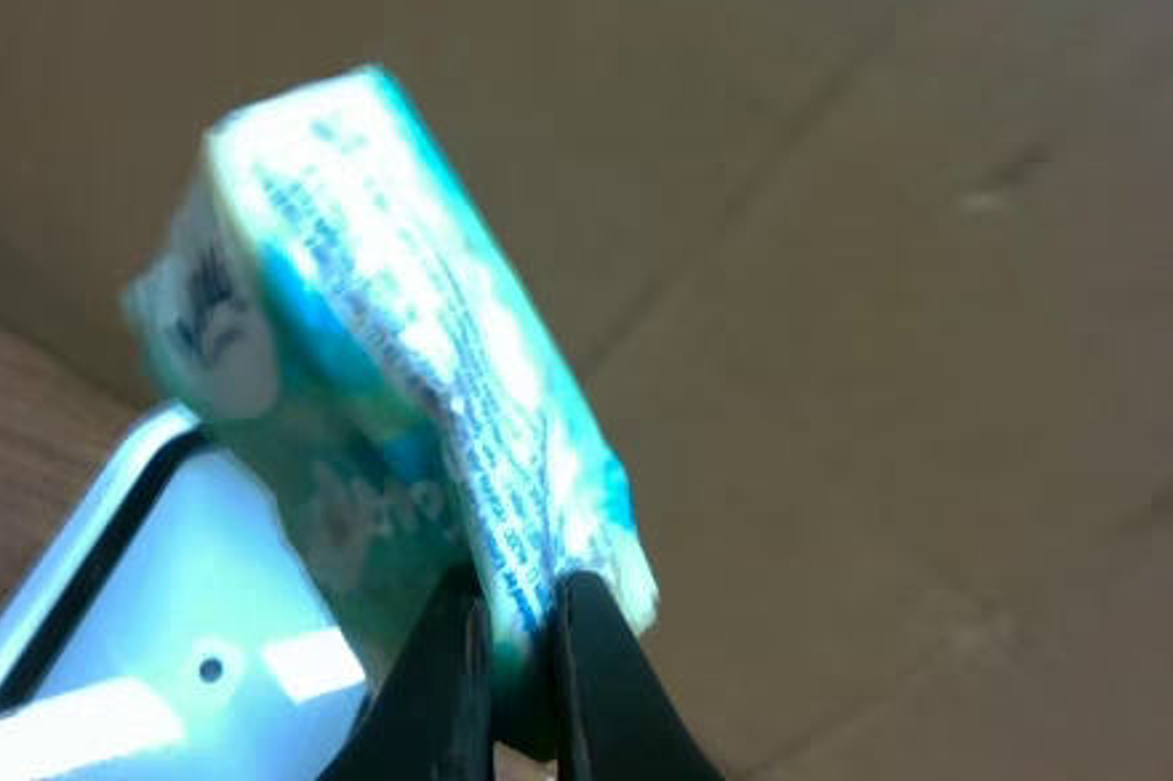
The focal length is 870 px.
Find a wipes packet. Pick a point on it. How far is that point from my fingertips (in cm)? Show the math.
Where the fingertips would meet: at (545, 615), depth ~ 9.5 cm
Wipes packet: at (345, 337), depth ~ 8.7 cm
Forward = object depth - fingertip depth = 8.7 - 9.5 = -0.8 cm
Right of the fingertips ~ -2.0 cm
Down from the fingertips ~ -3.1 cm
Distance = sqrt(forward**2 + right**2 + down**2) = sqrt((-0.8)**2 + (-2.0)**2 + (-3.1)**2) = 3.8 cm
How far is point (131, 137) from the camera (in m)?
0.272
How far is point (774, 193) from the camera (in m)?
0.223
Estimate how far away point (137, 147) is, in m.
0.272
